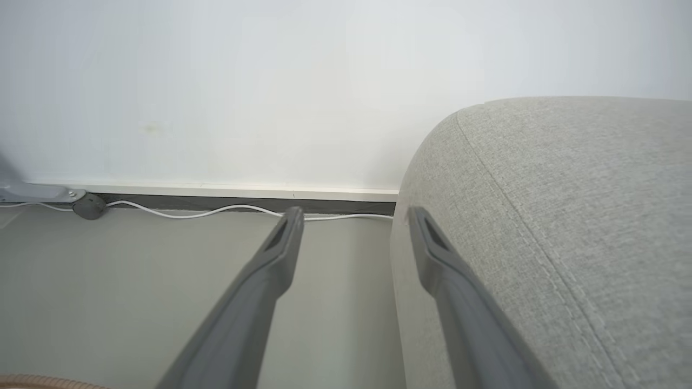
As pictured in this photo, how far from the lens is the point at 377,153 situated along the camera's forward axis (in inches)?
19.61

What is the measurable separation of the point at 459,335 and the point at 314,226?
1.627 ft

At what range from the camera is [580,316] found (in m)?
0.109

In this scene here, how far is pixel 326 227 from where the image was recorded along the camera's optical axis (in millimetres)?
547

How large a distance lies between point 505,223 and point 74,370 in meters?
0.566

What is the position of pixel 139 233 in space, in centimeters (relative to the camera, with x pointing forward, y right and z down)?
(54.6, -43.3, 8.7)

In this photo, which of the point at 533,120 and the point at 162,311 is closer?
the point at 533,120

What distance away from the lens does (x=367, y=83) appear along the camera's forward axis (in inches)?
16.32

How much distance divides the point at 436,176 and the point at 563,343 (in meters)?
0.158

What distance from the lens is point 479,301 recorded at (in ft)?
0.222

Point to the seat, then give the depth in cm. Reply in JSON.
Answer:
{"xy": [567, 216], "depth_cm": 14.1}

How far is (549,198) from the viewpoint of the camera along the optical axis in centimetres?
15.4

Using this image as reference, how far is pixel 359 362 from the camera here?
14.15 inches

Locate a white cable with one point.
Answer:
(187,216)

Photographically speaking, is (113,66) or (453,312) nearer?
(453,312)

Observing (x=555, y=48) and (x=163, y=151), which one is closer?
(x=555, y=48)

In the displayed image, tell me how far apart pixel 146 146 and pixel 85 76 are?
145mm

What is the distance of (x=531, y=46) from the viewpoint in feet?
1.258

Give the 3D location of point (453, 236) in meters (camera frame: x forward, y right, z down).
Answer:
(0.191, 0.077, 0.032)
